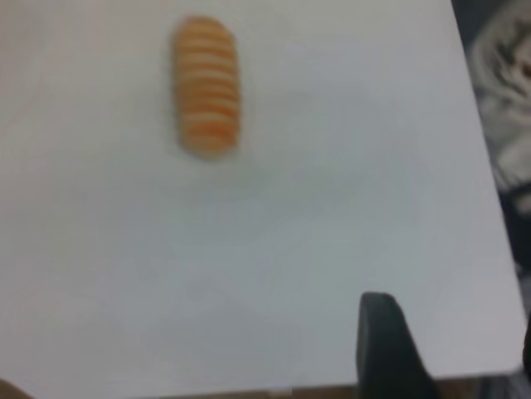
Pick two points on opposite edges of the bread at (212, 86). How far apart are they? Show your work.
Physical span ≈ 6.2 cm
Endpoints: (173, 89), (239, 84)
Apparent span = √((239 - 173)² + (89 - 84)²) = 66 px
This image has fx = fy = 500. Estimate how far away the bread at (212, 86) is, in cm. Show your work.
Depth = focal length · physical span / apparent span = 500 · 6.2 / 66 = 47.0 cm
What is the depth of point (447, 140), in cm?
51.1
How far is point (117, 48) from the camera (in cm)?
51.3
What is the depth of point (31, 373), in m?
0.394
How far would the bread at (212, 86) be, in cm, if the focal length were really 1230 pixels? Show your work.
Depth = focal length · physical span / apparent span = 1230 · 6.2 / 66 = 115.5 cm
